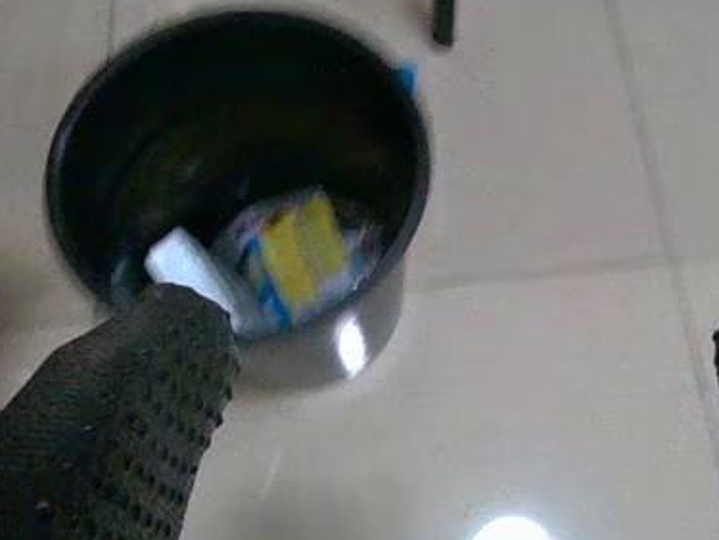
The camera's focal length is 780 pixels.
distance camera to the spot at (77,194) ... 0.55 m
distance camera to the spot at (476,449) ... 0.69 m
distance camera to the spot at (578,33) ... 0.81 m
